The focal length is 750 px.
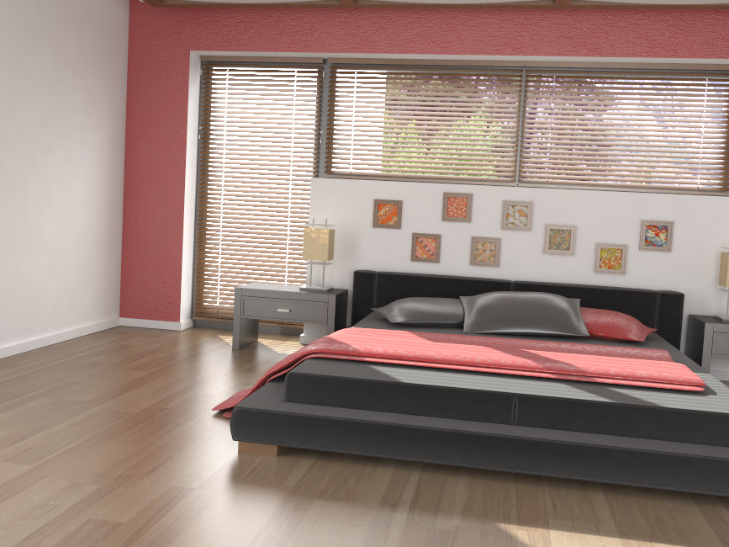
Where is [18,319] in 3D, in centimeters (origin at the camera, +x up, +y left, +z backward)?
(-28, 211, -455)

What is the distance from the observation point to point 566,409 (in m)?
2.86

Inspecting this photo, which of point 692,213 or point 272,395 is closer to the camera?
point 272,395

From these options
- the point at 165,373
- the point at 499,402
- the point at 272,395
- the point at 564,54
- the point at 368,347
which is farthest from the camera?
the point at 564,54

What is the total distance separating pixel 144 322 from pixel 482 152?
2.85 metres

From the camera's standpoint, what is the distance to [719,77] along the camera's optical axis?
201 inches

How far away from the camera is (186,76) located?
554 centimetres

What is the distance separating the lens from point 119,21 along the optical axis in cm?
546

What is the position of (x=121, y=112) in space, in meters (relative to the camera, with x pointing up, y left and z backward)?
(1.21, 1.83, -5.59)

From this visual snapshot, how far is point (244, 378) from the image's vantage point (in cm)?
424

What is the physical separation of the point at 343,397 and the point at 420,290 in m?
2.12

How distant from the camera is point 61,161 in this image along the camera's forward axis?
4880mm

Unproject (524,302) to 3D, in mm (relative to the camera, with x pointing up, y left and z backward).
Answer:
(-170, -941, -4397)

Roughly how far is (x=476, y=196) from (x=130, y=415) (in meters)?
2.78

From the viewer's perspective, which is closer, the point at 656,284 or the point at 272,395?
the point at 272,395

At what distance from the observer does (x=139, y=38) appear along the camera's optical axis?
220 inches

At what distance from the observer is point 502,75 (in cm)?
531

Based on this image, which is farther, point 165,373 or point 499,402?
point 165,373

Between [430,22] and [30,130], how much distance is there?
2735mm

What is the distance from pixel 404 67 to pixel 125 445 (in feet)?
11.5

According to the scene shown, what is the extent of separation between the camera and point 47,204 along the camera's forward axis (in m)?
4.76

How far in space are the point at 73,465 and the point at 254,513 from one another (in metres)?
0.79

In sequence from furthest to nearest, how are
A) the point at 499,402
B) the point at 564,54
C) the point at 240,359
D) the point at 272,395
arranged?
the point at 564,54 > the point at 240,359 > the point at 272,395 > the point at 499,402
